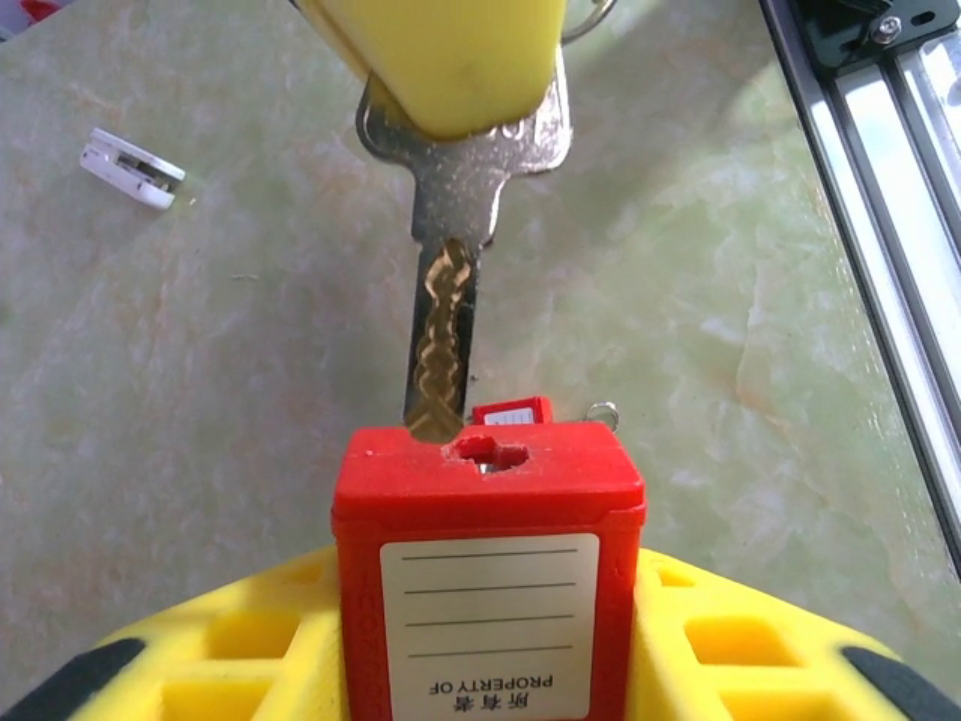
Q: How wide should I open the fingers to get around the small white clip at pixel (132, 167), in cm? Answer in JSON.
A: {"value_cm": 4.0}
Q: Is it the key at pixel (448, 308) or the aluminium rail at pixel (879, 256) that's closer to the camera? Answer in JSON.
A: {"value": "key"}
